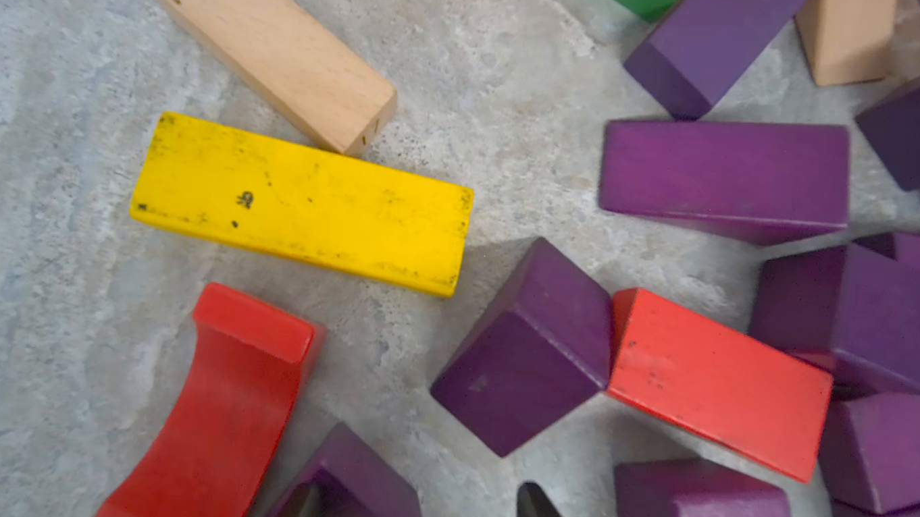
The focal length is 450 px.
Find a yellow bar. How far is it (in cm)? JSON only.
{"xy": [302, 203], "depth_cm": 12.3}
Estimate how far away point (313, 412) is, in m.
0.129
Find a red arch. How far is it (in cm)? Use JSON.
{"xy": [208, 442], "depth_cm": 11.4}
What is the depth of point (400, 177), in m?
0.126
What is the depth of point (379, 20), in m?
0.151
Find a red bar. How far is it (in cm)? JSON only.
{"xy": [714, 384], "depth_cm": 12.4}
